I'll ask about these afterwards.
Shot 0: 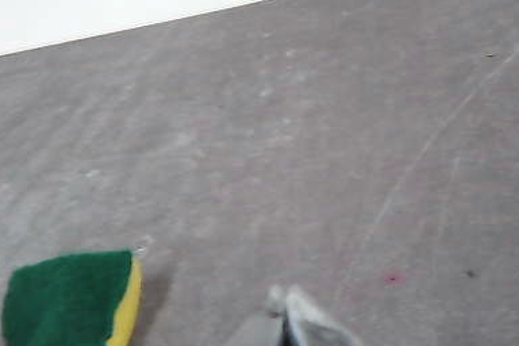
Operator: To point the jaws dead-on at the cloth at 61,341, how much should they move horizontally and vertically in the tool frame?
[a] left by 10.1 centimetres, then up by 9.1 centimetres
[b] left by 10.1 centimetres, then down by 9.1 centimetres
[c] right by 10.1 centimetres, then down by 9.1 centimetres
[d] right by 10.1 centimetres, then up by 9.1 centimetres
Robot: [b] left by 10.1 centimetres, then down by 9.1 centimetres
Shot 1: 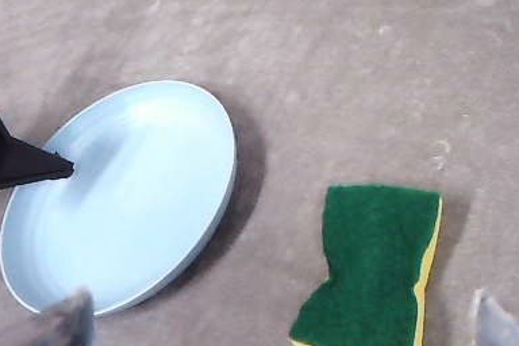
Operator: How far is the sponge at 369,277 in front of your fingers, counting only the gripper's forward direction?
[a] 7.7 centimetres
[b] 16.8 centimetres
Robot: [b] 16.8 centimetres
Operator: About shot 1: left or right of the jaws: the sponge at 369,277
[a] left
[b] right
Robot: [b] right
